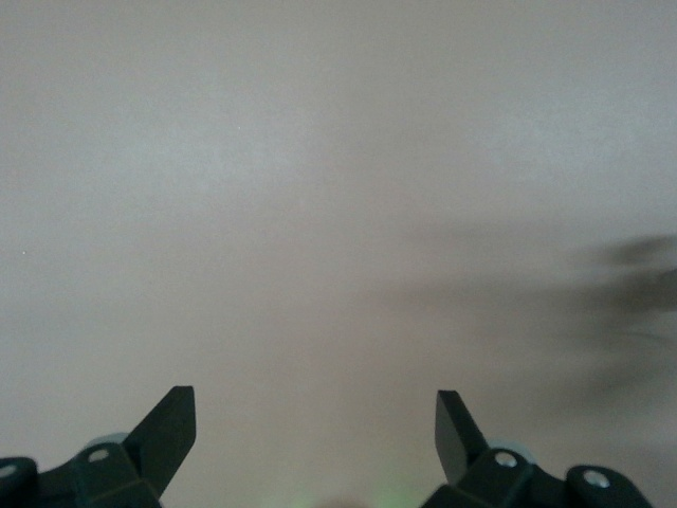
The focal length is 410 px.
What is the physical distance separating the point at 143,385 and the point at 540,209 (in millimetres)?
673

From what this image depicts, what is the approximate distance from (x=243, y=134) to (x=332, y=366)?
37.5 cm

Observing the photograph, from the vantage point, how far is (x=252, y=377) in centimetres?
64.8

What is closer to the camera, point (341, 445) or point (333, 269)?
point (333, 269)

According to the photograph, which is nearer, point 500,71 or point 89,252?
point 500,71

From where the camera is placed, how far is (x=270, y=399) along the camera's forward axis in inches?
25.74

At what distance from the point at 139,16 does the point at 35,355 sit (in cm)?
53.7

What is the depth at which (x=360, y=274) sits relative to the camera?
24.46 inches

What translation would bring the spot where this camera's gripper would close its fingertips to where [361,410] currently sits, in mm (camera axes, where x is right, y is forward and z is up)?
(41, 491, -180)

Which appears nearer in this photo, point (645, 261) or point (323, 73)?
point (323, 73)

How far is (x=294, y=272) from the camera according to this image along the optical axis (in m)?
0.62

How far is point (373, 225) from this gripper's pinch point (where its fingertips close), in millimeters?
463

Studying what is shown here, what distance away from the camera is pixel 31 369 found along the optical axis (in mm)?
649

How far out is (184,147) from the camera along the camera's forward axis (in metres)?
0.59

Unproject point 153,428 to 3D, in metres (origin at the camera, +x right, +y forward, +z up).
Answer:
(-0.055, 0.119, -0.050)

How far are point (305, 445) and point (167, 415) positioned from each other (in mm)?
596

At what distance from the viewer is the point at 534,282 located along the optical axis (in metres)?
0.62

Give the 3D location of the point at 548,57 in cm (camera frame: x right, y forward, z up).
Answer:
(29.0, 57.1, 28.2)

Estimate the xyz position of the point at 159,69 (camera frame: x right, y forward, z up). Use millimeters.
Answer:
(-259, 577, 268)

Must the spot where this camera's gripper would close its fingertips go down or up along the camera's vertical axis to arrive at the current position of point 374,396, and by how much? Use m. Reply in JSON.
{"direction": "down", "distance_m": 0.157}

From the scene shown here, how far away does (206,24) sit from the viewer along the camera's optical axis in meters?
0.57

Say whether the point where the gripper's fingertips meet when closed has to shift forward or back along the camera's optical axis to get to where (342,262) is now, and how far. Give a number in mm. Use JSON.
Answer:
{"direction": "forward", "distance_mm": 454}

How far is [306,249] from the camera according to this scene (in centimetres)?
61.6

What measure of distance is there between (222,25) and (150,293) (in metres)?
0.40

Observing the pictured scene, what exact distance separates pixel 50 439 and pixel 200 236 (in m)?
0.43
